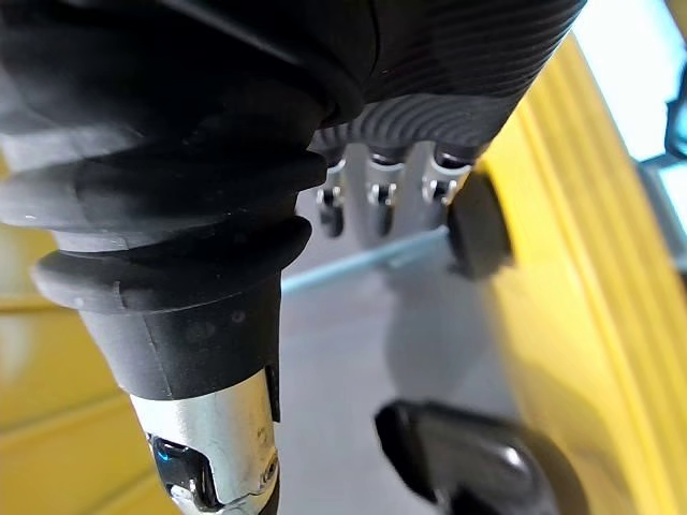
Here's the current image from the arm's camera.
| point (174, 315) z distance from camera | 7 cm. |
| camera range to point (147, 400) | 8 cm. |
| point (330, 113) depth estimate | 7 cm. |
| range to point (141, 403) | 8 cm. |
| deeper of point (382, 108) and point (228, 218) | Point (382, 108). |
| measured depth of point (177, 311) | 7 cm. |
